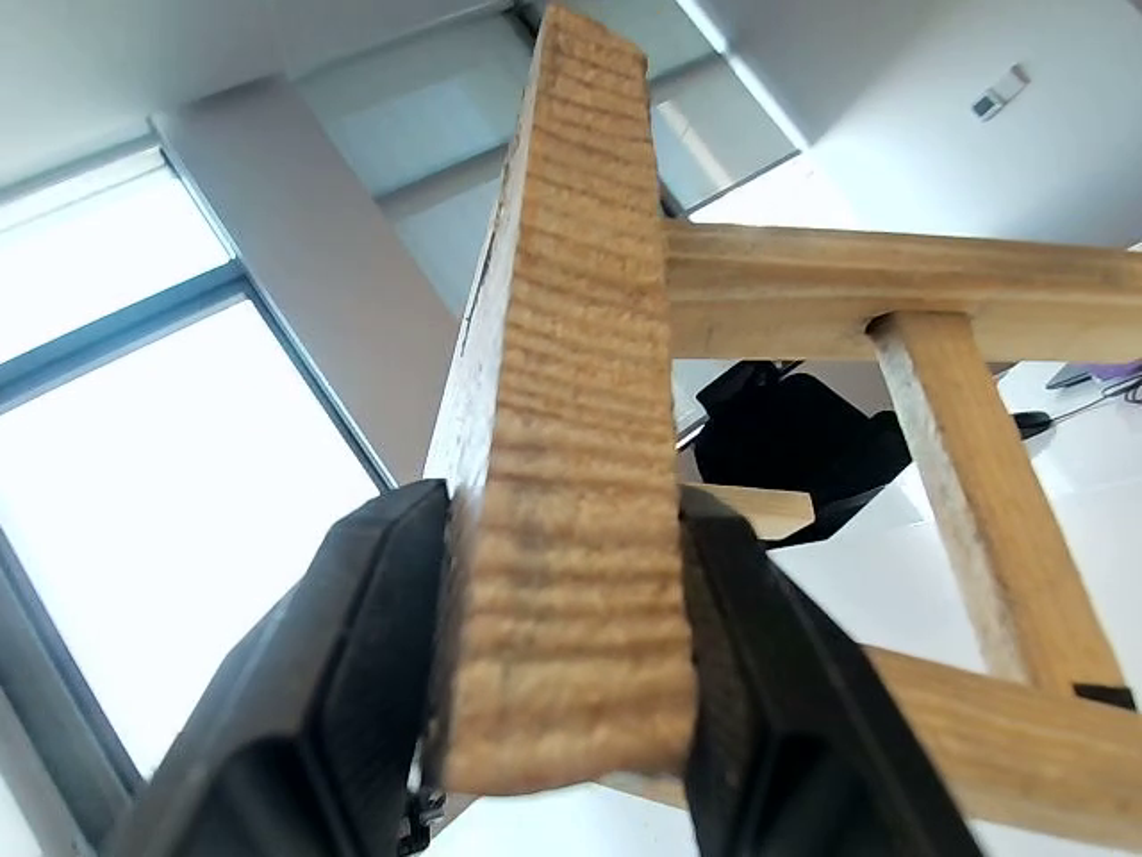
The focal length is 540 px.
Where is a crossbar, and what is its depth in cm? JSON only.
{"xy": [966, 482], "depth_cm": 12.4}
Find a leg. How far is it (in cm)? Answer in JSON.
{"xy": [893, 286], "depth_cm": 13.6}
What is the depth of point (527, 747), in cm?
6.4
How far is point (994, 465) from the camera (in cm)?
12.7
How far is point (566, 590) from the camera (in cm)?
6.7
